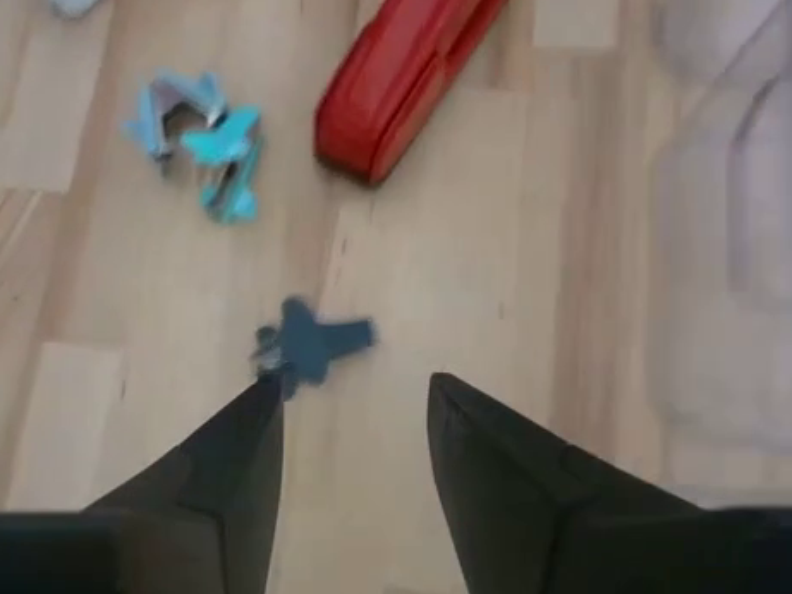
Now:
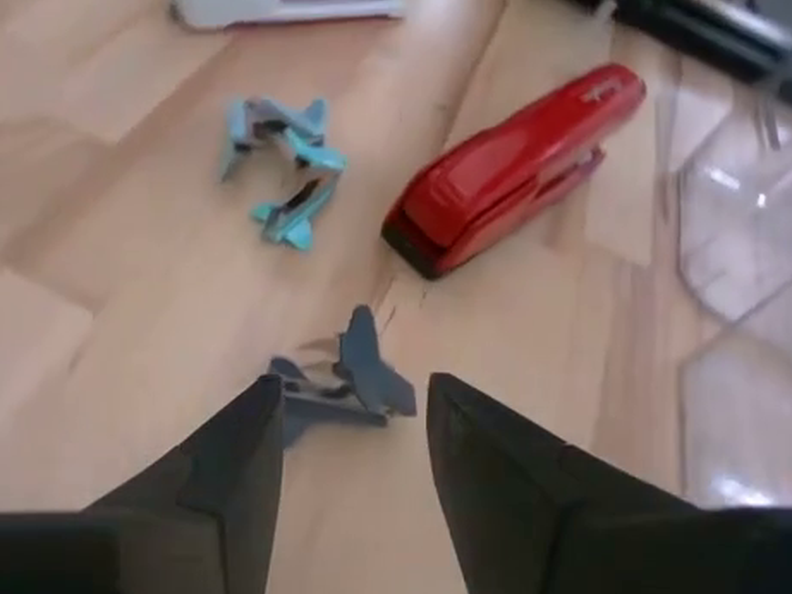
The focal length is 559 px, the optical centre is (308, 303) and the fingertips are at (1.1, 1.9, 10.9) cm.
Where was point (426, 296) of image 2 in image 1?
[374, 206]
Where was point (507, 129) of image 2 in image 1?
[390, 18]
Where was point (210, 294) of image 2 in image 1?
[193, 293]
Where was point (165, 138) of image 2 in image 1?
[105, 154]
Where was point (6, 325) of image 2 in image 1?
[67, 386]
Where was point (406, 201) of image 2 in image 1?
[319, 137]
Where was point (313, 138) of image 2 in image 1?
[214, 114]
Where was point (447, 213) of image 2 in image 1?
[357, 139]
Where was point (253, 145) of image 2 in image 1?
[165, 152]
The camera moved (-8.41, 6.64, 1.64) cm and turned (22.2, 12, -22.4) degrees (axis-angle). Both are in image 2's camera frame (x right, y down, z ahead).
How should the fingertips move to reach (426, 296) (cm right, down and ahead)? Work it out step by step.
Match in image 1: (374, 206)
Lens distortion: small
Without the rotation = (374, 206) rotated by (-22.2, -12, 22.4) degrees = (248, 430)
Parallax in x = 248 − 426 = -178 px
Pixels from centre = 248 − 308 = -60 px
Depth = (focal length × move right − pixels from centre × move ahead) ÷ parallax = (559 × (-8.41) − (-60) × 1.64) ÷ (-178) = (-4701.19 − (-98.4)) ÷ (-178) = -4602.79 ÷ (-178) = 25.9 cm
Right of the camera = (x − centre x) × depth ÷ focal length = (426 − 308) × 25.9 ÷ 559 = 5.5 cm
Down from the camera = (y − centre y) × depth ÷ focal length = (296 − 303) × 25.9 ÷ 559 = -0.3 cm
From the fingertips = (right, down, depth) − fingertips = (5.5, -0.3, 25.9) − (1.1, 1.9, 10.9) = (4.4, -2.2, 15.0) cm
Between the fingers? no
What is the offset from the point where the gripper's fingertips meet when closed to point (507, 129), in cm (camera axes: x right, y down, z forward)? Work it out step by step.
Match in image 1: (390, 18)
Lens distortion: small
Without the rotation = (390, 18) rotated by (-22.2, -12, 22.4) degrees = (323, 279)
Parallax in x = 323 − 507 = -184 px
Pixels from centre = 323 − 308 = 15 px
Depth = (focal length × move right − pixels from centre × move ahead) ÷ parallax = (559 × (-8.41) − 15 × 1.64) ÷ (-184) = (-4701.19 − 24.6) ÷ (-184) = -4725.79 ÷ (-184) = 25.7 cm
Right of the camera = (x − centre x) × depth ÷ focal length = (507 − 308) × 25.7 ÷ 559 = 9.1 cm
Down from the camera = (y − centre y) × depth ÷ focal length = (129 − 303) × 25.7 ÷ 559 = -8.0 cm
From the fingertips = (right, down, depth) − fingertips = (9.1, -8.0, 25.7) − (1.1, 1.9, 10.9) = (8.0, -9.9, 14.8) cm
Between the fingers? no
